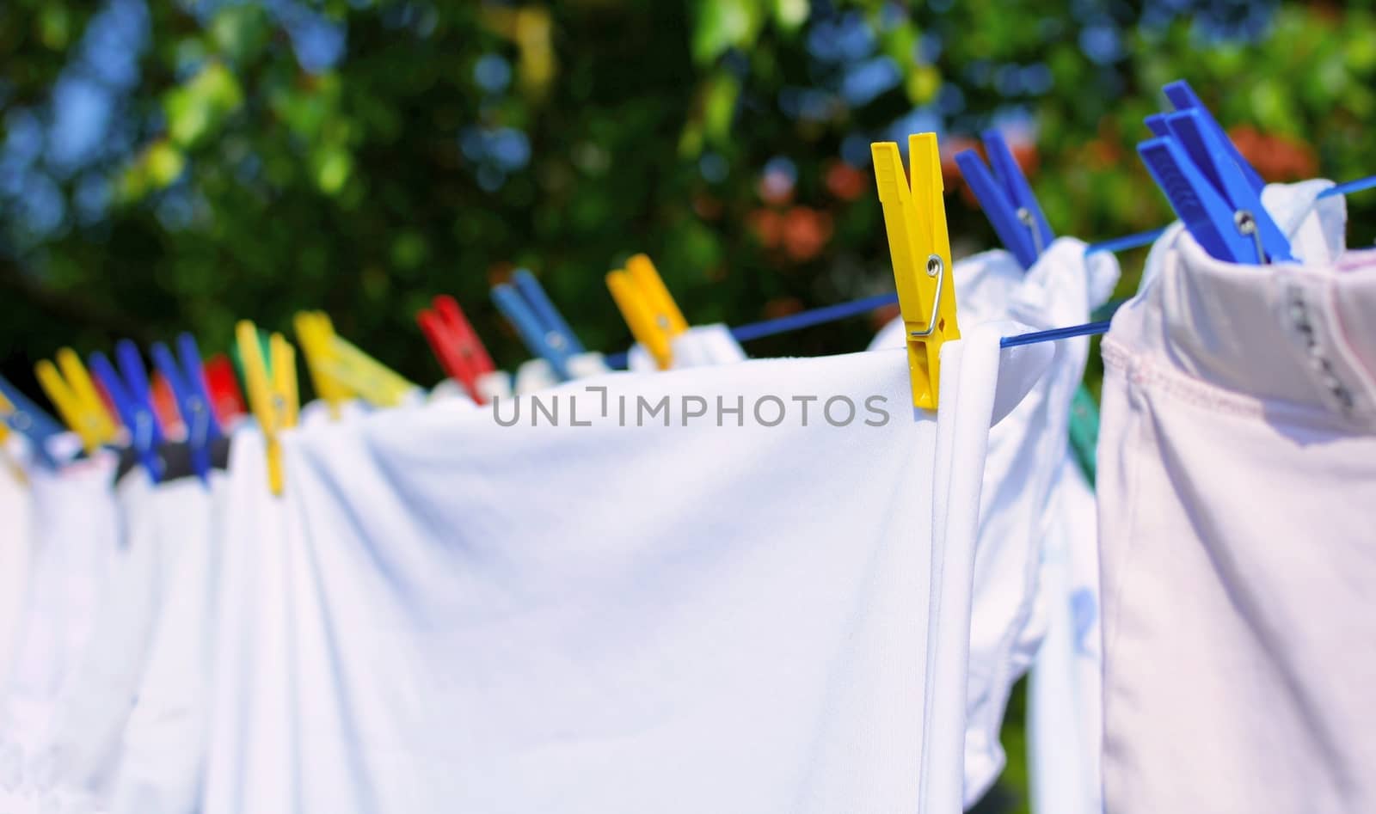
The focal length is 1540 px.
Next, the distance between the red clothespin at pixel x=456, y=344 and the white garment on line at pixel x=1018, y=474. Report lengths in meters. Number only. 0.273
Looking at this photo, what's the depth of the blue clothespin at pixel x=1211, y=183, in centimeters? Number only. 42.7
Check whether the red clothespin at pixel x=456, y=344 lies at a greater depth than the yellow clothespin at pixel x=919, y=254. Yes
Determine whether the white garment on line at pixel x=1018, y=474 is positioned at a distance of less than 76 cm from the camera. Yes
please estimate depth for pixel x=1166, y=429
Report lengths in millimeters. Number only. 425
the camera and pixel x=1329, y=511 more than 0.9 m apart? No
